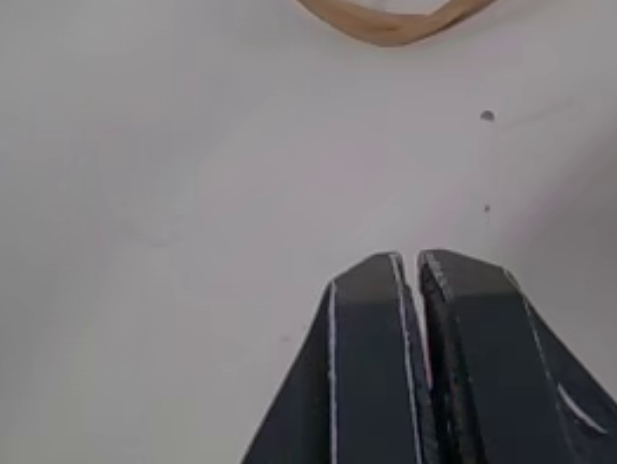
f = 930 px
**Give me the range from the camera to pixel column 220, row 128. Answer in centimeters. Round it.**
20

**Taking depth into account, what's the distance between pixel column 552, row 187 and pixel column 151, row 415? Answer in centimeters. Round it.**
9

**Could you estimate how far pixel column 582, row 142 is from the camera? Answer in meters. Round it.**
0.16

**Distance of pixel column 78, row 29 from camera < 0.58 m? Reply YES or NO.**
YES

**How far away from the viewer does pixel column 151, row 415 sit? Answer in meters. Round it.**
0.18

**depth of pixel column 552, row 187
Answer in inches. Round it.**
6

